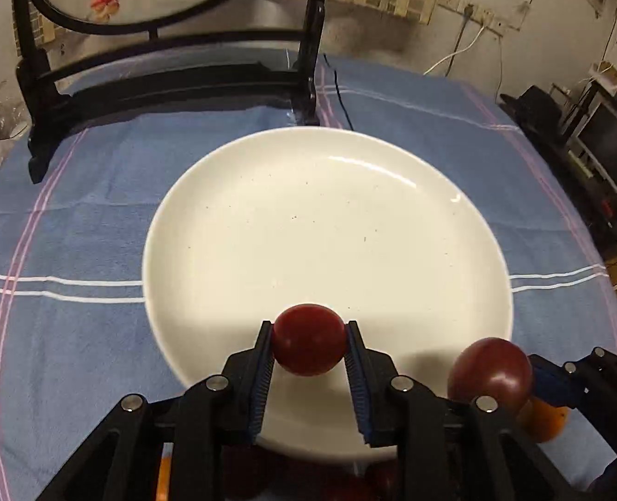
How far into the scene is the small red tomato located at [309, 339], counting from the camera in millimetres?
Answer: roughly 103 mm
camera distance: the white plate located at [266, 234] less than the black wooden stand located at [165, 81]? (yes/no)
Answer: yes
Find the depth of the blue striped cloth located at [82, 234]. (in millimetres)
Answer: roughly 185 mm
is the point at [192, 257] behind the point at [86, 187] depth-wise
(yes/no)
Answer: no
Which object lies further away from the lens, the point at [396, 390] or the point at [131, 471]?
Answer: the point at [396, 390]
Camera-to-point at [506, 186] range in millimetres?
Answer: roughly 309 mm
